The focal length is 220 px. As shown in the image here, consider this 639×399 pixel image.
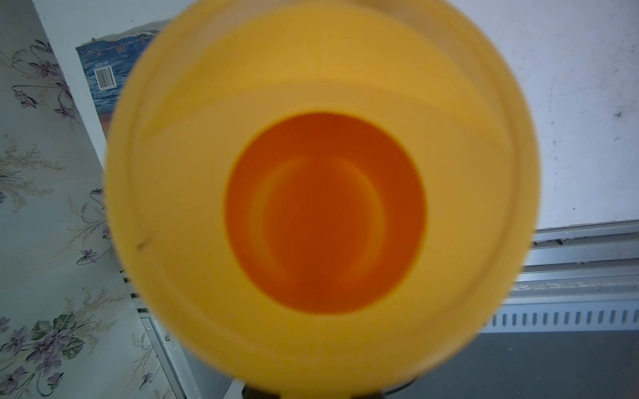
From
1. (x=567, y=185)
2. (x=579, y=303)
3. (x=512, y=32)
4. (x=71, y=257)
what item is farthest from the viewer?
(x=71, y=257)

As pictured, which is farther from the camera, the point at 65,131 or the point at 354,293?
the point at 65,131

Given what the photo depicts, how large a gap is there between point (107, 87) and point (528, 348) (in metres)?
0.619

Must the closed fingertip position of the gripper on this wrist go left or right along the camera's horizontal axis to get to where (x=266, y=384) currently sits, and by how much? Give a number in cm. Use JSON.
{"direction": "left", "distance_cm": 3.6}

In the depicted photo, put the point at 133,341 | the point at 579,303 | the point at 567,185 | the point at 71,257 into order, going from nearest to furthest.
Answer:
1. the point at 567,185
2. the point at 579,303
3. the point at 71,257
4. the point at 133,341

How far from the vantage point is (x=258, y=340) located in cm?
16.9

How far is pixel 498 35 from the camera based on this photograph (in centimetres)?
21.0

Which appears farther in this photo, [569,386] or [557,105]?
[569,386]

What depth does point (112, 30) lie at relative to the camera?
27.0cm

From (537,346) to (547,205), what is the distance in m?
0.181

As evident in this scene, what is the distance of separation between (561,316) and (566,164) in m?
0.178

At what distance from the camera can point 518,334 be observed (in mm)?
288

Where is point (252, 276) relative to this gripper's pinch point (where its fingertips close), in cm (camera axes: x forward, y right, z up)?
(8.3, -5.0, -0.9)

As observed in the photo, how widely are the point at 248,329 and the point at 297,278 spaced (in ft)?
0.181

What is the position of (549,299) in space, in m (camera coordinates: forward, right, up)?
(0.269, 0.282, -0.116)

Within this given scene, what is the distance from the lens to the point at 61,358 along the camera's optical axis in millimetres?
300

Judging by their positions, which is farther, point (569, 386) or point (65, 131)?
point (65, 131)

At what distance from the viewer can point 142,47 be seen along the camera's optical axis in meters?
0.251

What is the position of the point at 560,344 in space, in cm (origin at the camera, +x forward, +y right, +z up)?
(28.2, 30.9, -17.5)

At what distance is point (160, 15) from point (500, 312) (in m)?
0.532

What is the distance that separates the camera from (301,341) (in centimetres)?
7.5

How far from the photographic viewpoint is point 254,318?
0.568 feet

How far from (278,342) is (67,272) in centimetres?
35.7

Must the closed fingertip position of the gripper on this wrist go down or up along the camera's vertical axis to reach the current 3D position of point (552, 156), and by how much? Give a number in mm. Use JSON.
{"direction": "up", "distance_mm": 89}

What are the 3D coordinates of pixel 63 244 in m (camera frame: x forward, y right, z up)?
(0.316, -0.356, -0.064)

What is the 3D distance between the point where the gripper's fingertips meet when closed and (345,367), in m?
0.085

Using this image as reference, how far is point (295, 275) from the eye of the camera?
164 mm
